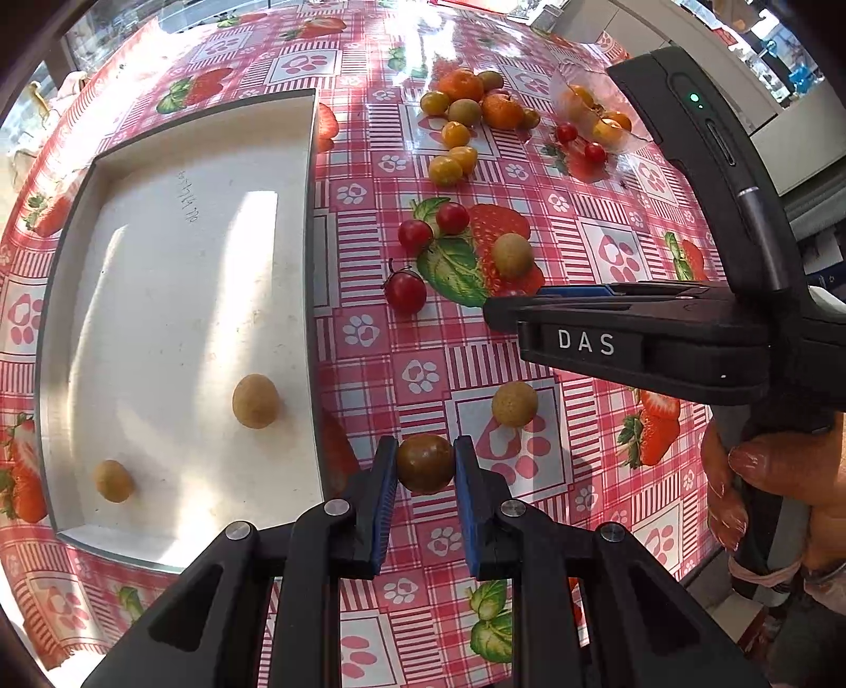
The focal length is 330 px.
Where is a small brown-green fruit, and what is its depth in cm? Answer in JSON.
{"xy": [426, 463], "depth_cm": 11.0}
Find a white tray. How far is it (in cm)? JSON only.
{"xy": [175, 297], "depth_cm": 15.2}
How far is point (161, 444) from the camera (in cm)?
13.7
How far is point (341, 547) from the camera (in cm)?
6.9
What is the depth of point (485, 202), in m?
0.21
